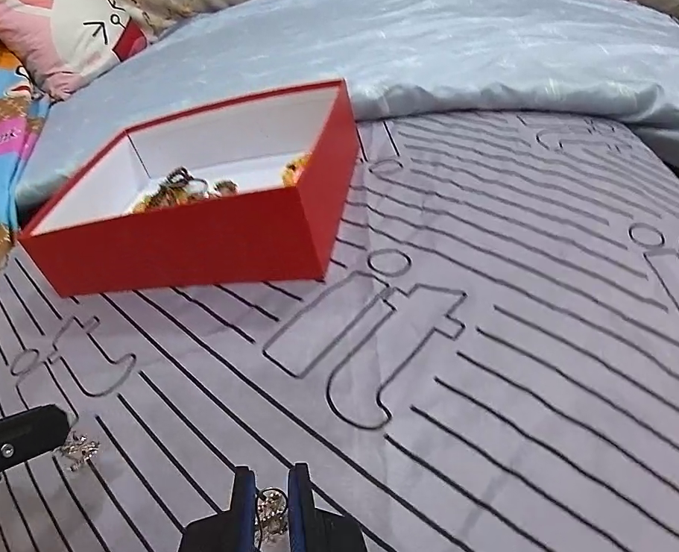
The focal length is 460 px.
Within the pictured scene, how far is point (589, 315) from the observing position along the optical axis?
0.721 ft

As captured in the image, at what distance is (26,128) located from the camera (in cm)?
60.5

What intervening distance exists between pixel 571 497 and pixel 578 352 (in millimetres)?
75

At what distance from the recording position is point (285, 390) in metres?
0.22

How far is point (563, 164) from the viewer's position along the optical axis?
332 mm

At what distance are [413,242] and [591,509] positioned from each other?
0.18 m

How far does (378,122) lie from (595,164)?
204mm

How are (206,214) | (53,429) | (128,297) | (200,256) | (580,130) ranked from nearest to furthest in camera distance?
(53,429) → (206,214) → (200,256) → (128,297) → (580,130)

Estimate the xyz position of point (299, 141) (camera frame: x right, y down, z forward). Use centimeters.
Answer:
(-3.3, -12.3, 40.9)

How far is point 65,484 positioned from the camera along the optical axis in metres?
0.20

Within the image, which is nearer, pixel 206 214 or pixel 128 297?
pixel 206 214

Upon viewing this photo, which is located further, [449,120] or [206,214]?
[449,120]

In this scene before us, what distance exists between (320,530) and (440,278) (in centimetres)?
19.4

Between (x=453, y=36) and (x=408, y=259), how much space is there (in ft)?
1.39

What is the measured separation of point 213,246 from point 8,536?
0.21 m

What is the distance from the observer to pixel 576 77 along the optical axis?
0.41 meters

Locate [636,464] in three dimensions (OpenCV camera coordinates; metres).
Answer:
(0.132, 0.071, 0.158)

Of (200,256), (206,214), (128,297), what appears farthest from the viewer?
(128,297)

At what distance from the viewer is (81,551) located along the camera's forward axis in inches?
6.59

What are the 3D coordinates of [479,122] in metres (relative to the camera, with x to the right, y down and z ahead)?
(0.132, -0.146, 0.402)

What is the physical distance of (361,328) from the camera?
24.2 centimetres

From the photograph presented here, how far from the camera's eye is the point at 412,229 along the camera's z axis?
0.30 metres

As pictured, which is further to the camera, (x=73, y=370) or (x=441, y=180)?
(x=441, y=180)
